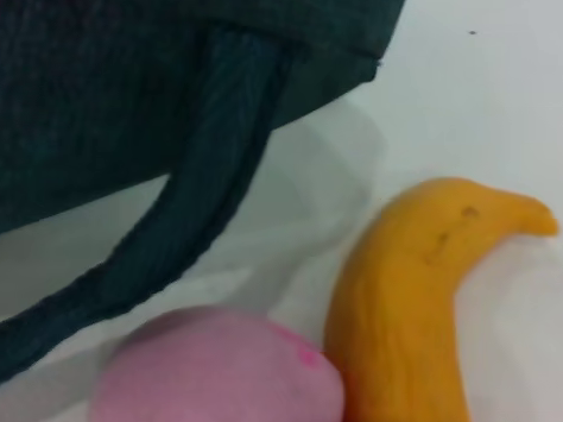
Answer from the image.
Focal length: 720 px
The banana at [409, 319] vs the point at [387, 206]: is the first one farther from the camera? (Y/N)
N
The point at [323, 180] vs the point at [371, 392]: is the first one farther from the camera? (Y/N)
Y
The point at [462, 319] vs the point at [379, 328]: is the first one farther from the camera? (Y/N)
Y
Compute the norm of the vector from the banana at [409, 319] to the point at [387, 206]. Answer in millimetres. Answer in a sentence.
The distance is about 50 mm.
